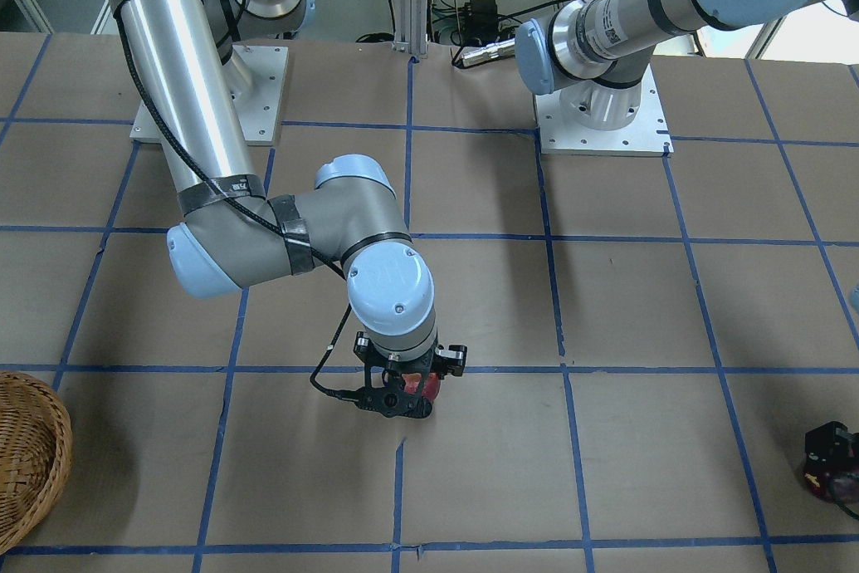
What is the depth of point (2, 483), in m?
0.73
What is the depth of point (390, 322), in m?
0.52
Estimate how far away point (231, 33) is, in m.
0.95
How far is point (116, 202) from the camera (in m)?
0.98
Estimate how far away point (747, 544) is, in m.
0.75
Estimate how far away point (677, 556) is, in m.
0.74
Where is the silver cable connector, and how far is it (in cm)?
(486, 53), 117.1 cm
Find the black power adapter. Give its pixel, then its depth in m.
(480, 18), 2.236 m
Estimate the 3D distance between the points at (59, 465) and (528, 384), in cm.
61.0
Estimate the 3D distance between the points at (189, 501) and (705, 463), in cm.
69.4
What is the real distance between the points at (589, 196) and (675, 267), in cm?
19.4
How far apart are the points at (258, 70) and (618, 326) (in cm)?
83.0
